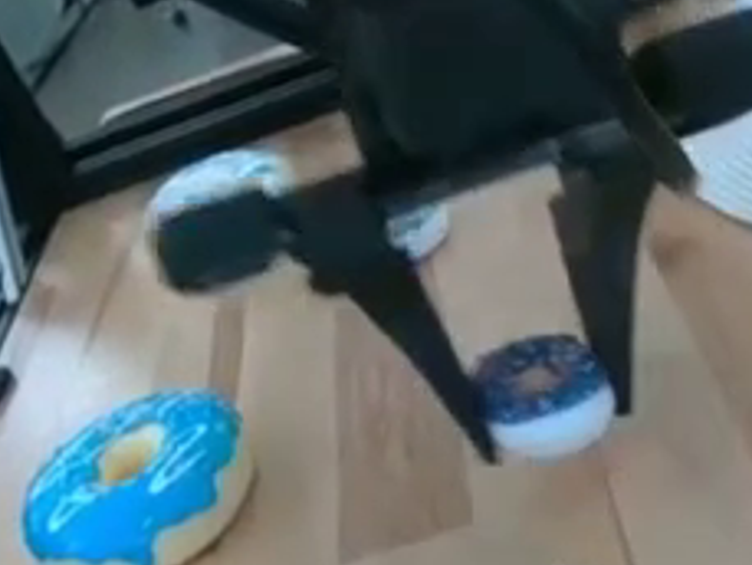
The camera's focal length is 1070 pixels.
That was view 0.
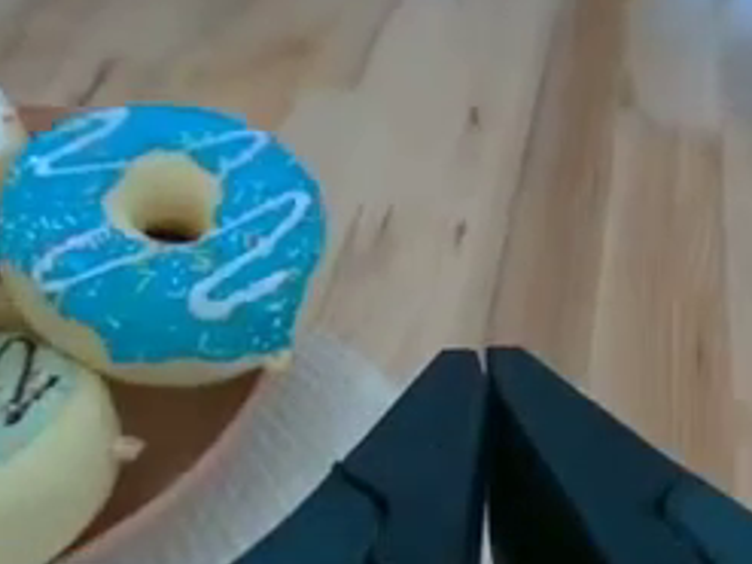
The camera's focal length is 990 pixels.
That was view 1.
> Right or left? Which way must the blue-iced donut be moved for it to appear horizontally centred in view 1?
right
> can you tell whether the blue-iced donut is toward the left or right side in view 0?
right
